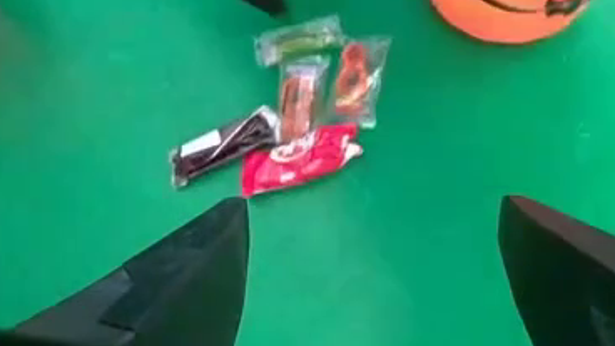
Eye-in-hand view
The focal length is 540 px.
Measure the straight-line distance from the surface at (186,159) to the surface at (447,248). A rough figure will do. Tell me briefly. Best guess: 190 mm.
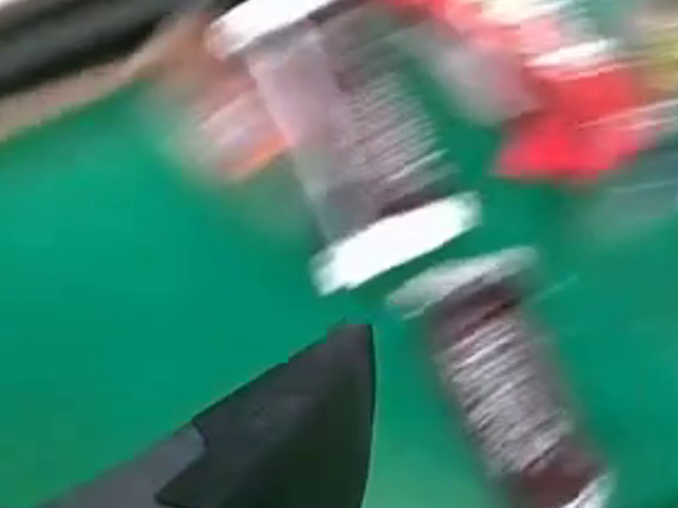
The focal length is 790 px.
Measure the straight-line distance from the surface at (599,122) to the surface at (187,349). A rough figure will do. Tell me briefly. Best guess: 116 mm.
